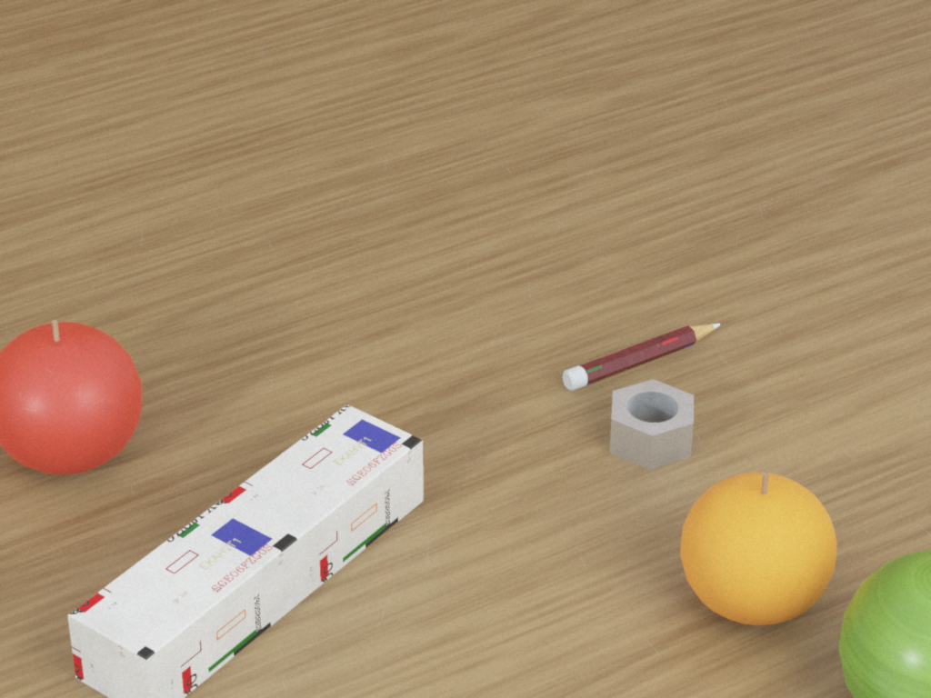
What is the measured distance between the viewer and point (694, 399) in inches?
45.41

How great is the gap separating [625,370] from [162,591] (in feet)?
0.96

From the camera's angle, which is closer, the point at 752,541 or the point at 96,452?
the point at 752,541

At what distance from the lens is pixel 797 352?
46.69 inches

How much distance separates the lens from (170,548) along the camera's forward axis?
1.00 metres

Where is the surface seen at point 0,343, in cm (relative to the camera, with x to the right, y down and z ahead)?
(-23.5, -0.3, 118.9)

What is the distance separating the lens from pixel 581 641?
3.322 feet

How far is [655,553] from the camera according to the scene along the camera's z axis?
3.476 ft

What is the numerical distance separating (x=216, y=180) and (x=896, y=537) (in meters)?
0.45

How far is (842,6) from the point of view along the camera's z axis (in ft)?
4.89

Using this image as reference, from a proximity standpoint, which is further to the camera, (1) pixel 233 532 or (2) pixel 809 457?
(2) pixel 809 457

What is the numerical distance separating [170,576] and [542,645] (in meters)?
0.16

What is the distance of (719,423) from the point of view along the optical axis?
1.14 m

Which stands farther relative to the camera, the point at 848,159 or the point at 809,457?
the point at 848,159

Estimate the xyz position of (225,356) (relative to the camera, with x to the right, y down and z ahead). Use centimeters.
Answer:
(-12.0, 0.4, 118.1)

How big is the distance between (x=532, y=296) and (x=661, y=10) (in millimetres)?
331

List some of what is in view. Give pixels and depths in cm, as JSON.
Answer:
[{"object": "pencil", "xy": [635, 355], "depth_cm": 116.8}, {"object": "nut", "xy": [652, 423], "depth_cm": 110.4}]

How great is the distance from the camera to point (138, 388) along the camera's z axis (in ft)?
3.58
